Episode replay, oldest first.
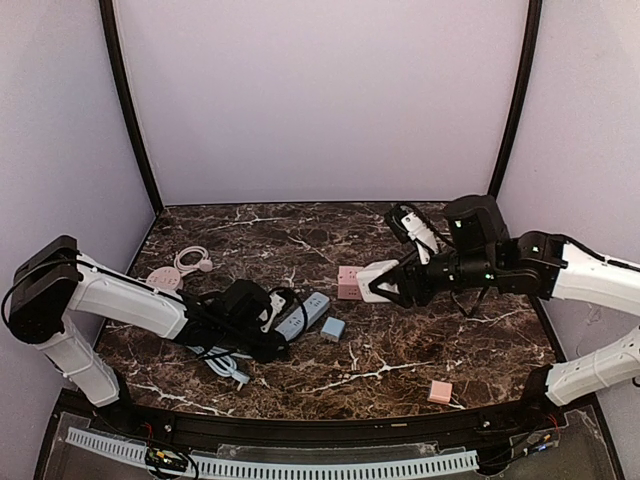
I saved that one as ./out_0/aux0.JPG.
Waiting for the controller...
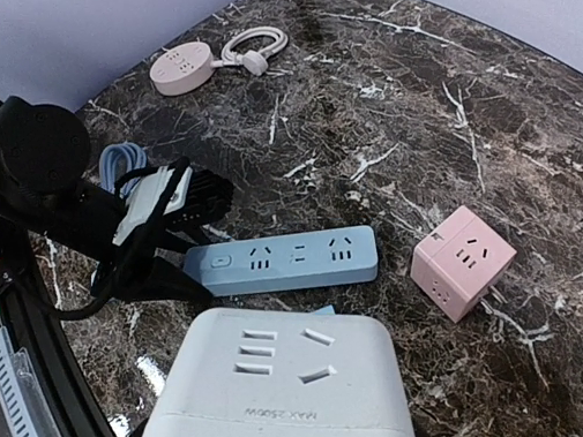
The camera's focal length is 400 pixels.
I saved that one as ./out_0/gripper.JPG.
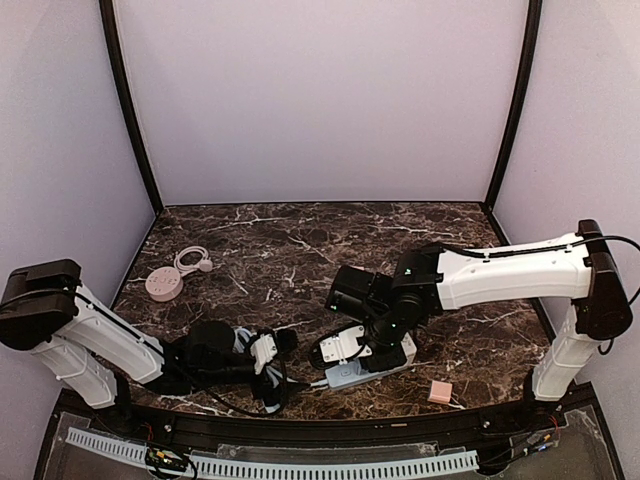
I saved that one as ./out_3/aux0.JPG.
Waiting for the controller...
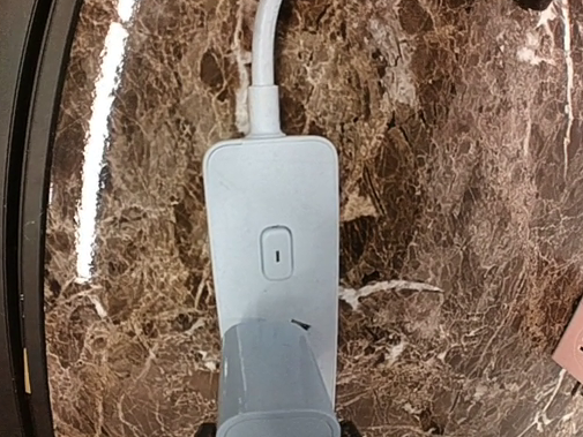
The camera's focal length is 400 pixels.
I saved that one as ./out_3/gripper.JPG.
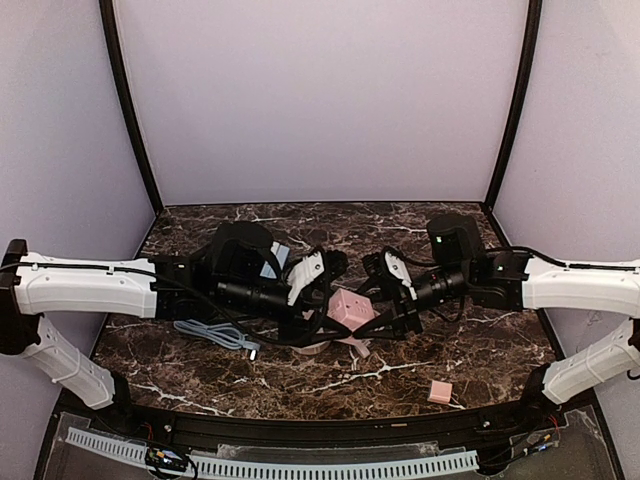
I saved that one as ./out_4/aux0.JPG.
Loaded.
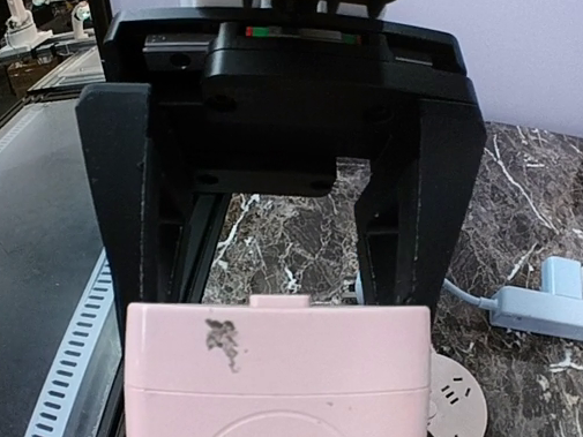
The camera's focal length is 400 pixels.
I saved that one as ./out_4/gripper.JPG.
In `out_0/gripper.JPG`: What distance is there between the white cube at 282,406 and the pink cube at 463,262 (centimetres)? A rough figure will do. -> 24 cm.
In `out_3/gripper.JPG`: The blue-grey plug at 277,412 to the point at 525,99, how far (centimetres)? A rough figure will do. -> 18 cm.
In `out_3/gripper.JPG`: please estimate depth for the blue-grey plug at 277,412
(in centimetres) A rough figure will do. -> 7 cm.
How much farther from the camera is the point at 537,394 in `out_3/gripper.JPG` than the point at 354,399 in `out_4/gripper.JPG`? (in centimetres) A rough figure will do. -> 16 cm.
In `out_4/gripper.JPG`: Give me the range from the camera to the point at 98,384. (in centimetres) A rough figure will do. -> 29 cm.
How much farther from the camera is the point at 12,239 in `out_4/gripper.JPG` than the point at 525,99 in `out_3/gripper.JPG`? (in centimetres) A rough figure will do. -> 25 cm.
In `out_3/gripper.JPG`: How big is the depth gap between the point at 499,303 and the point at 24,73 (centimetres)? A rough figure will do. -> 7 cm.
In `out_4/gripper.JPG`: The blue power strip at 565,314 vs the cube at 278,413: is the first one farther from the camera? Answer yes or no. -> Yes.
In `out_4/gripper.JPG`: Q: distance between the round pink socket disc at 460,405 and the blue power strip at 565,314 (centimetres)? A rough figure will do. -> 14 cm.
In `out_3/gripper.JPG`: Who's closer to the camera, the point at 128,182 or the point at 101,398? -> The point at 128,182.
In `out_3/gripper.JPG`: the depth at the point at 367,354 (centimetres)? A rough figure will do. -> 18 cm.
